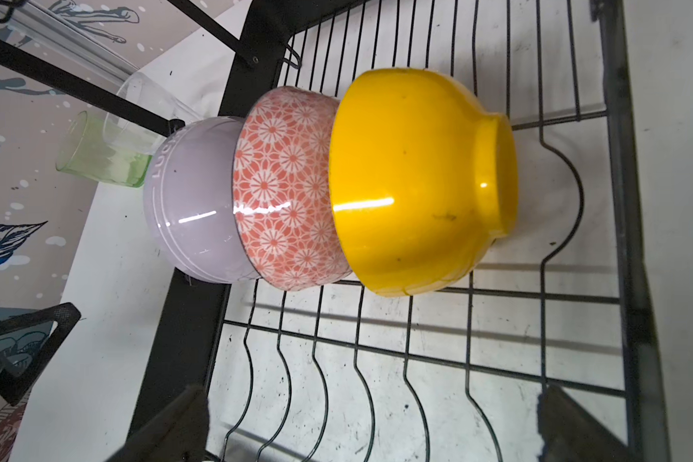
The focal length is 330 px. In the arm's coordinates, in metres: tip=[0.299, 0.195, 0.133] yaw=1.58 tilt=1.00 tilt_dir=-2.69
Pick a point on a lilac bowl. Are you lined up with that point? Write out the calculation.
Lilac bowl: at (187, 189)
Where the gripper would land if lowered vertically: (485, 380)
Gap right in the picture ≈ -0.126 m
Gap up in the picture ≈ 0.097 m
Picture right, in the arm's axes = (cos(yaw), sin(yaw)) = (cos(1.58), sin(1.58)) = (-0.009, 1.000)
Picture up, in the arm's axes = (-sin(yaw), cos(yaw)) = (-1.000, -0.009)
Move = gap right × picture right + gap up × picture up = -0.126 × (-0.009, 1.000) + 0.097 × (-1.000, -0.009) = (-0.096, -0.127) m
New position = tip + move = (0.299, 0.195) + (-0.096, -0.127) = (0.203, 0.068) m
Length of the move = √((-0.096)² + (-0.127)²) = 0.159 m
Lined up (within 0.02 m)? 0.159 ≥ 0.02, so no
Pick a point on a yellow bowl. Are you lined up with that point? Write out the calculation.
Yellow bowl: at (422, 155)
Where the gripper would land if lowered vertically: (485, 380)
Gap right in the picture ≈ 0.016 m (measured parallel to the ground, though from here the point appears left of the landing spot)
Gap up in the picture ≈ 0.078 m
Picture right, in the arm's axes = (cos(yaw), sin(yaw)) = (cos(1.58), sin(1.58)) = (-0.009, 1.000)
Picture up, in the arm's axes = (-sin(yaw), cos(yaw)) = (-1.000, -0.009)
Move = gap right × picture right + gap up × picture up = 0.016 × (-0.009, 1.000) + 0.078 × (-1.000, -0.009) = (-0.078, 0.015) m
New position = tip + move = (0.299, 0.195) + (-0.078, 0.015) = (0.221, 0.210) m
Length of the move = √((-0.078)² + 0.015²) = 0.079 m
Lined up (within 0.02 m)? 0.079 ≥ 0.02, so no
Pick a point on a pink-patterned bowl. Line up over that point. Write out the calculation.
Pink-patterned bowl: at (282, 153)
Where the gripper would land if lowered vertically: (485, 380)
Gap right in the picture ≈ -0.050 m
Gap up in the picture ≈ 0.095 m
Picture right, in the arm's axes = (cos(yaw), sin(yaw)) = (cos(1.58), sin(1.58)) = (-0.009, 1.000)
Picture up, in the arm's axes = (-sin(yaw), cos(yaw)) = (-1.000, -0.009)
Move = gap right × picture right + gap up × picture up = -0.050 × (-0.009, 1.000) + 0.095 × (-1.000, -0.009) = (-0.095, -0.051) m
New position = tip + move = (0.299, 0.195) + (-0.095, -0.051) = (0.204, 0.144) m
Length of the move = √((-0.095)² + (-0.051)²) = 0.108 m
Already lined up (within 0.02 m)? 0.108 ≥ 0.02, so no
